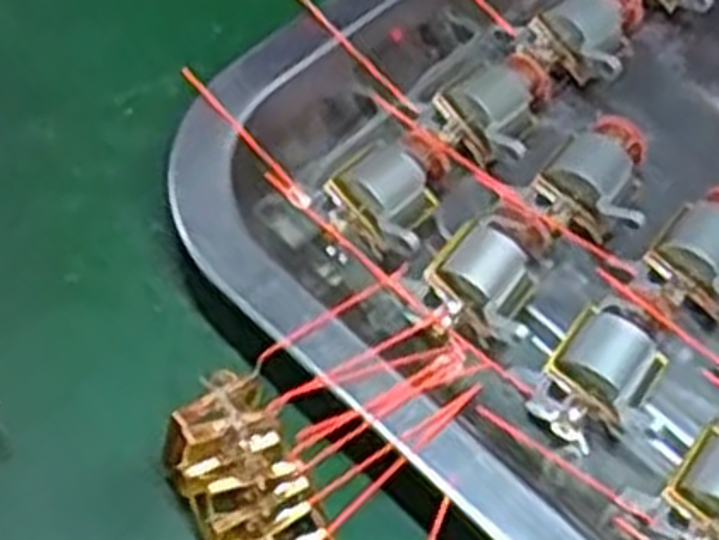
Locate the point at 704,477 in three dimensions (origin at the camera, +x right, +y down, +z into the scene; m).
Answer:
(0.063, 0.038, 0.234)

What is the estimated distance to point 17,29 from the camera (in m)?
0.302

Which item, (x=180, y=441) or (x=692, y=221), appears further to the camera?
(x=692, y=221)

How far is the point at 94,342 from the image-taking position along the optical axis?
25.8cm

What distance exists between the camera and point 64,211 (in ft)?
0.903

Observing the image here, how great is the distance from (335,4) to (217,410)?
0.103m

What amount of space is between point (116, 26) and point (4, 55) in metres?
0.027

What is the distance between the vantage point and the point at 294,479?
0.228 meters

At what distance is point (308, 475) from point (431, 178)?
0.078m

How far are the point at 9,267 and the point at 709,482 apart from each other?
0.145 m

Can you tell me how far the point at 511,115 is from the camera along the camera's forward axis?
27.6cm

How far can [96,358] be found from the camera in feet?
0.840

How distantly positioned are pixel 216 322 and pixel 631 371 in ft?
0.275

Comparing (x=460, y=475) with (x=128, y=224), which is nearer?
(x=460, y=475)

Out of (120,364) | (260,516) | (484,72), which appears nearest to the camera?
(260,516)

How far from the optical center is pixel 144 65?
295mm

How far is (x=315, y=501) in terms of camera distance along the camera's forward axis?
227 mm

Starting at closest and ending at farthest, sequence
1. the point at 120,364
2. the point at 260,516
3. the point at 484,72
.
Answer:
the point at 260,516 < the point at 120,364 < the point at 484,72

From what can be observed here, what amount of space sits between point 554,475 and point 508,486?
3.1cm

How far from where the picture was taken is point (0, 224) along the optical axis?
273 millimetres

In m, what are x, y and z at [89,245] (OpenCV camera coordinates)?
(-0.057, -0.005, 0.270)

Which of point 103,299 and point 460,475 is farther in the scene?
point 103,299

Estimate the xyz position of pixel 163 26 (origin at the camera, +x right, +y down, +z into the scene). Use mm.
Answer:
(-46, -57, 301)
